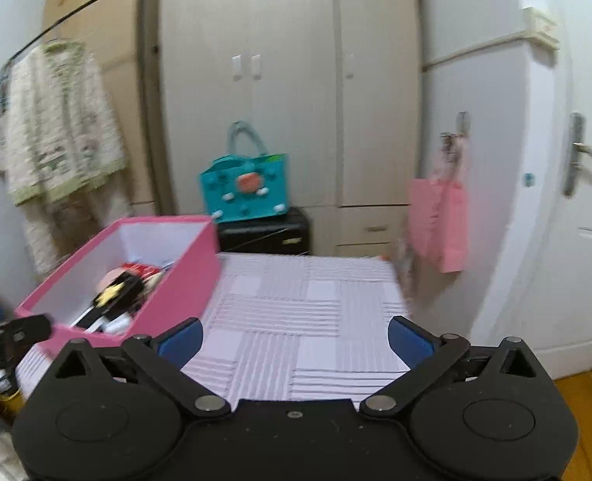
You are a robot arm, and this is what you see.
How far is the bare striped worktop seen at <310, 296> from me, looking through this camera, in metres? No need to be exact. I'd estimate 0.47 m.
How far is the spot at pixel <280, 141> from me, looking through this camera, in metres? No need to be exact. I'd estimate 1.14 m.
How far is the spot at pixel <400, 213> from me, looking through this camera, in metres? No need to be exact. I'd estimate 1.30 m.
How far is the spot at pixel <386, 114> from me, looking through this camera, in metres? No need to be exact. I'd estimate 1.10 m.
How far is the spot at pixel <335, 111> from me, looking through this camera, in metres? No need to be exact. I'd estimate 1.09 m.
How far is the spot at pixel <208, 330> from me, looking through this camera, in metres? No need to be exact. I'd estimate 0.40 m.
